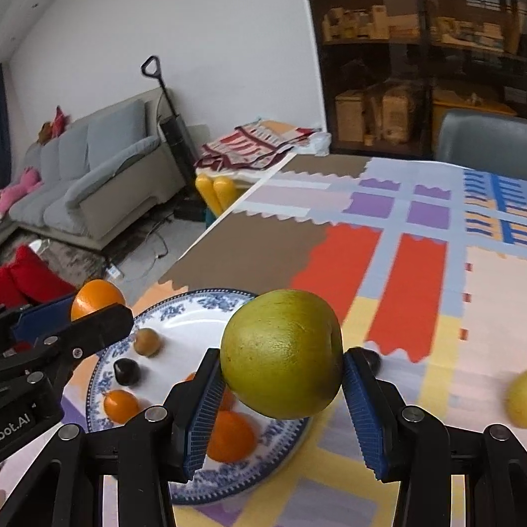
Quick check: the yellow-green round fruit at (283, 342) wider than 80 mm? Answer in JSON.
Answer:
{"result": false}
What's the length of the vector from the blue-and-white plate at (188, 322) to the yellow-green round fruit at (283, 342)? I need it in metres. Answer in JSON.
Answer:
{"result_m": 0.233}
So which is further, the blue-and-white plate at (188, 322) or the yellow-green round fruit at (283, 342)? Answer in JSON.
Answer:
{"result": "blue-and-white plate"}
